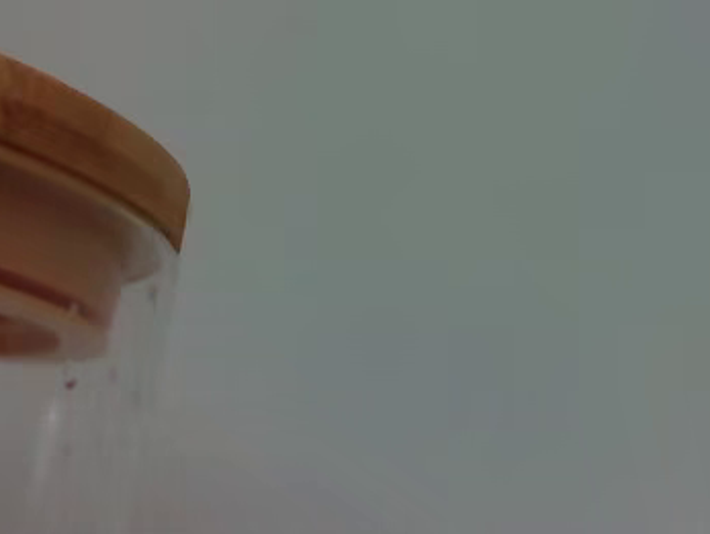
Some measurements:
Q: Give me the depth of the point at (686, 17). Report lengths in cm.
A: 35.8 cm
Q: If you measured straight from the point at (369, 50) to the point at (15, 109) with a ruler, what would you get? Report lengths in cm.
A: 18.9 cm
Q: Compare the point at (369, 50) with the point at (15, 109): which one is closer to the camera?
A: The point at (15, 109)
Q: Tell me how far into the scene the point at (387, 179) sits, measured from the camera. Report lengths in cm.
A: 36.8 cm
